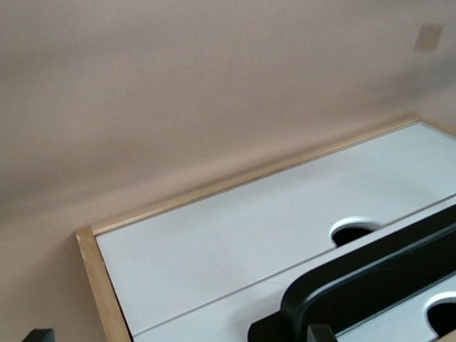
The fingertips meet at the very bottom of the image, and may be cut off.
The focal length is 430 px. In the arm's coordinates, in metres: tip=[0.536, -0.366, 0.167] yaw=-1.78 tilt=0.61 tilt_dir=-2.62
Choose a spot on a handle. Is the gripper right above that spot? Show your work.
Handle: pixel (395, 274)
Where the gripper would land: (89, 147)
Error right in the image ≈ 0.147 m
Error up in the image ≈ -0.052 m
Image right, in the arm's axes = (cos(yaw), sin(yaw)) = (cos(-1.78), sin(-1.78)) = (-0.208, -0.978)
Image up, in the arm's axes = (-sin(yaw), cos(yaw)) = (0.978, -0.208)
Move = error right * image right + error up * image up = 0.147 * (-0.208, -0.978) + (-0.052) * (0.978, -0.208) = (-0.081, -0.133) m
New position = tip + move = (0.536, -0.366) + (-0.081, -0.133) = (0.455, -0.499) m
Distance to move = sqrt((-0.081)^2 + (-0.133)^2) = 0.156 m
Lined up (within 0.02 m)? 0.156 >= 0.02, so no
